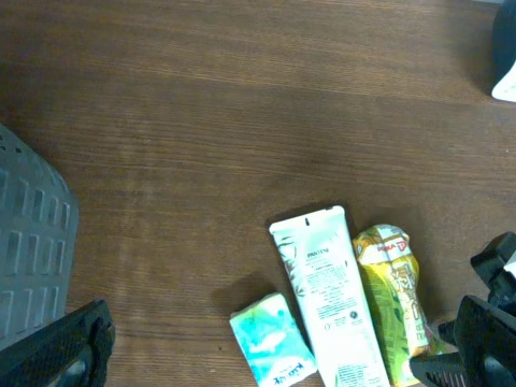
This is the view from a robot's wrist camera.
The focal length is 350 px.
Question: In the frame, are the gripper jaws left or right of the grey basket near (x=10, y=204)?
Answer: right

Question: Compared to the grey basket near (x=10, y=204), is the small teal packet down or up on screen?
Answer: down

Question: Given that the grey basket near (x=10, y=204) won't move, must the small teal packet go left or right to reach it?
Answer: left

